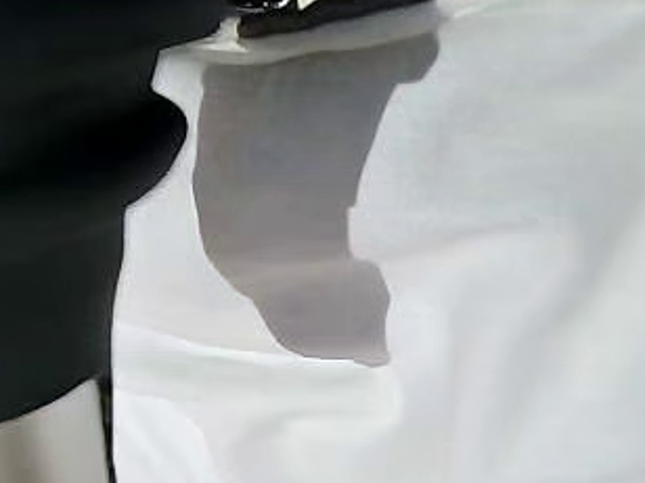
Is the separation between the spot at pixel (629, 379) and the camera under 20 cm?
Yes
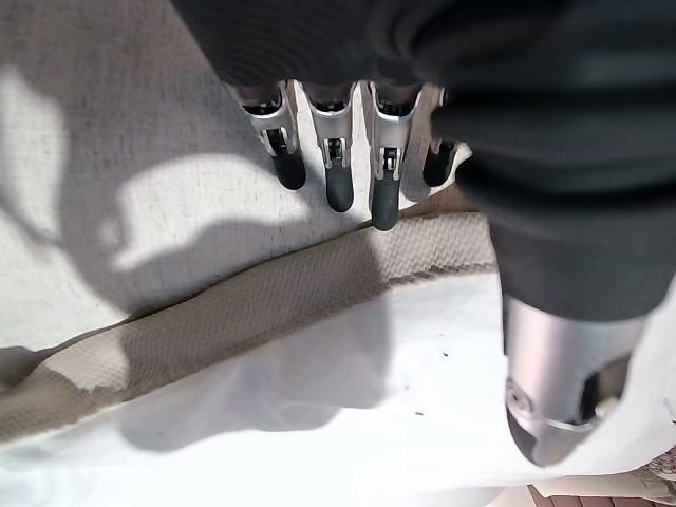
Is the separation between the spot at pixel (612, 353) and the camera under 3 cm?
No
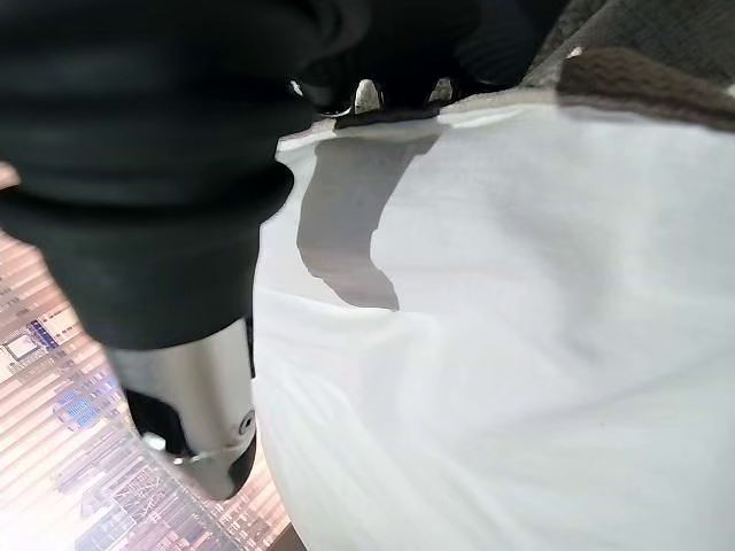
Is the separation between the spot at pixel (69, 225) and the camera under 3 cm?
No
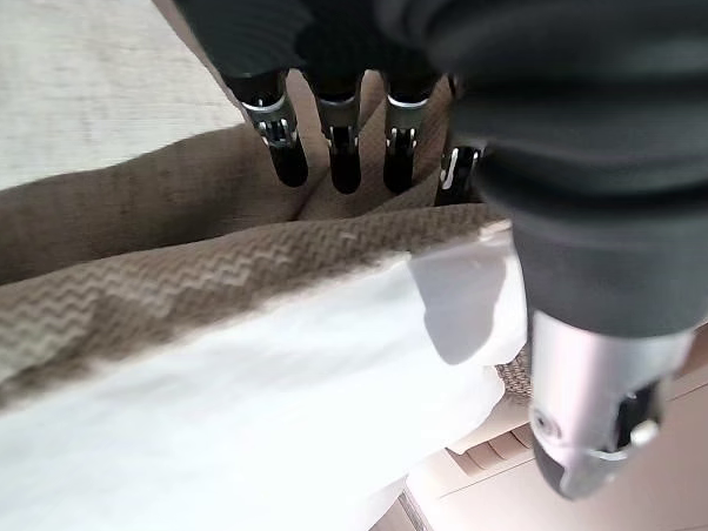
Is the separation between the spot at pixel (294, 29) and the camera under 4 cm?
No
